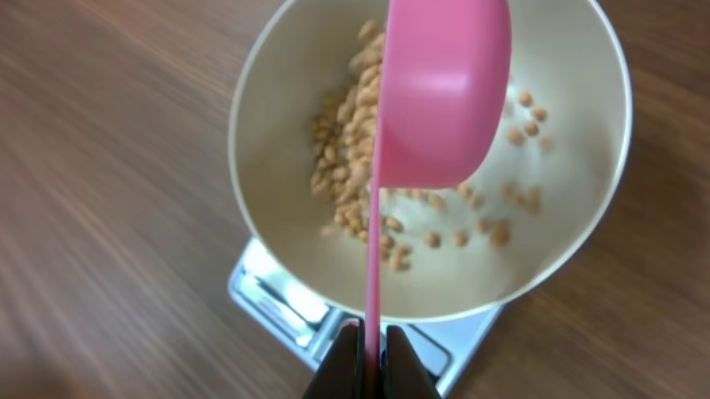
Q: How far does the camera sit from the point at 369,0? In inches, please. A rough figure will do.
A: The depth is 9 in.
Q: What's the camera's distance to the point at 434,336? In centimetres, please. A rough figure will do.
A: Somewhere near 24 cm.
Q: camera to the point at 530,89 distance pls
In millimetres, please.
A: Approximately 217 mm.
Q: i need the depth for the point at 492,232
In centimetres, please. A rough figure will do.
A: Depth: 21 cm.
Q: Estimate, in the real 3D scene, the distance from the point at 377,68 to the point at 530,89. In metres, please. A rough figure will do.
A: My estimate is 0.08 m.
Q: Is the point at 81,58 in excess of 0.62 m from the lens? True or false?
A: False.
